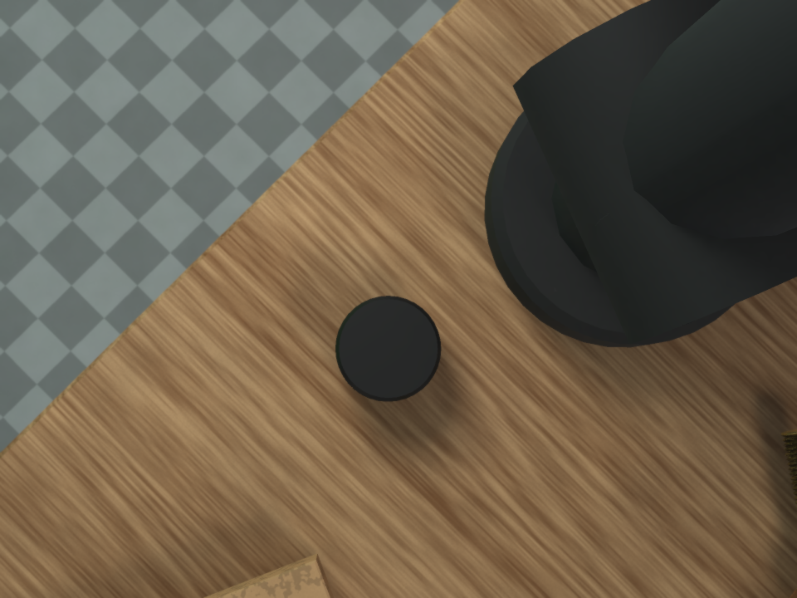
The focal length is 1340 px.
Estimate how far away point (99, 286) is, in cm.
115.0
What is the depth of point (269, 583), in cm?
50.7
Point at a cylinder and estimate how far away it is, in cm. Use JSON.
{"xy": [388, 348], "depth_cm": 51.3}
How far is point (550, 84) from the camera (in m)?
0.408
